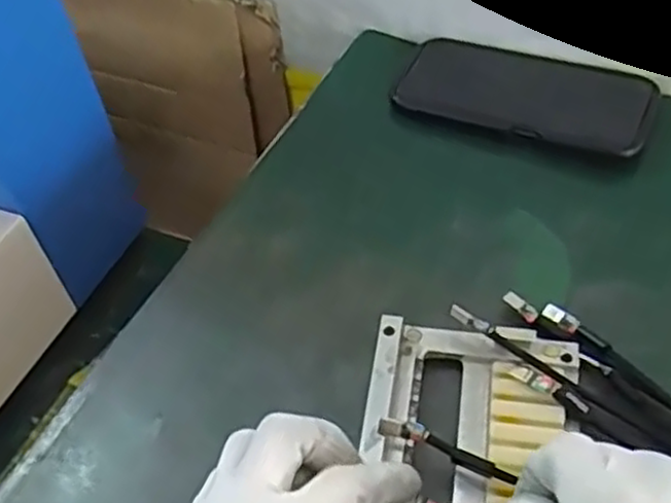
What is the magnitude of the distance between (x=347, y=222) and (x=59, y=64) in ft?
0.836

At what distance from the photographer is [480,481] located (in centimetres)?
33.7

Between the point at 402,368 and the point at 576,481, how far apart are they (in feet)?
0.363

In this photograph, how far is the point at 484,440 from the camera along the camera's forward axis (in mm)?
350

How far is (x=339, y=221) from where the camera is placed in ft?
1.476

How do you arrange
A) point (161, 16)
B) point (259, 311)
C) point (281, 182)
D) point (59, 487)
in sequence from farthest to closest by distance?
point (161, 16) → point (281, 182) → point (259, 311) → point (59, 487)

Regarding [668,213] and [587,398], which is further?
[668,213]

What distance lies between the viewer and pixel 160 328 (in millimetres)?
409

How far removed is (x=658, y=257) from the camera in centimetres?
42.4

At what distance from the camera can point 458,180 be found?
475 millimetres

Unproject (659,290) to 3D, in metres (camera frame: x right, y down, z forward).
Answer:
(0.176, 0.021, 0.407)

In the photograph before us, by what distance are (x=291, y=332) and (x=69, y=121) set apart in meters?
0.274

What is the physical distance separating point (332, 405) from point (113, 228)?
35.4 centimetres

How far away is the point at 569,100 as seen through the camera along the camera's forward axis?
19.90 inches

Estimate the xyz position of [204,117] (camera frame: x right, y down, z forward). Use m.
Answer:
(-0.139, -0.142, 0.795)

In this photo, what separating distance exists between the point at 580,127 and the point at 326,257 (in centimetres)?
19.3

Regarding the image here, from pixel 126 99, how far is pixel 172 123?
0.171 feet

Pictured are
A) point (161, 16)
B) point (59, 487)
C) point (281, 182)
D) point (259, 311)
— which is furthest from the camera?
point (161, 16)

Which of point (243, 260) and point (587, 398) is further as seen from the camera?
point (243, 260)

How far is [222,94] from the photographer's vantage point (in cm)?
79.0

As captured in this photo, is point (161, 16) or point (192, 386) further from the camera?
point (161, 16)

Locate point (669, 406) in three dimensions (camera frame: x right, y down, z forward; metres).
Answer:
(0.158, 0.073, 0.353)

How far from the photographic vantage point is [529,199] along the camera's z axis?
46.2cm
